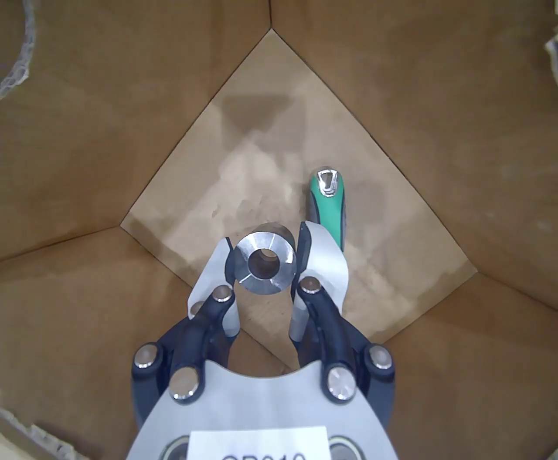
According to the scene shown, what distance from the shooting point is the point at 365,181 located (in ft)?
0.619

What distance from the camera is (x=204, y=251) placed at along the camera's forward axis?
0.684ft

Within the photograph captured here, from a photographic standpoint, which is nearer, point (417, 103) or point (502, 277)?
point (417, 103)

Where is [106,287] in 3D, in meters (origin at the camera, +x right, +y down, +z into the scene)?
(-0.122, 0.042, 0.150)

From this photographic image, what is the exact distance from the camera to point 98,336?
0.124 metres

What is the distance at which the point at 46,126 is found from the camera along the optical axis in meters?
0.080

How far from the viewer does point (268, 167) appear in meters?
0.189

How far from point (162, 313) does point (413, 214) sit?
9.29 inches

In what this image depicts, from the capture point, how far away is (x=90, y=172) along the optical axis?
0.121m

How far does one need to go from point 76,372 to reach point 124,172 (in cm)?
12.4

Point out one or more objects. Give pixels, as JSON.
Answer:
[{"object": "metal sleeve", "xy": [264, 263]}]

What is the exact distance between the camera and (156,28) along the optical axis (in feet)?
0.280

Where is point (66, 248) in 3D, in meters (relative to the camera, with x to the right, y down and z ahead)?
(-0.151, 0.013, 0.147)

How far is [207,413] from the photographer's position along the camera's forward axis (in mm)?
52

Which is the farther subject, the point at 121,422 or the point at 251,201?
the point at 251,201

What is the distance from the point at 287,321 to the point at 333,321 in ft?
0.539

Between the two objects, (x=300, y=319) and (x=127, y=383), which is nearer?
(x=300, y=319)

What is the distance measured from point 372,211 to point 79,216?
233mm
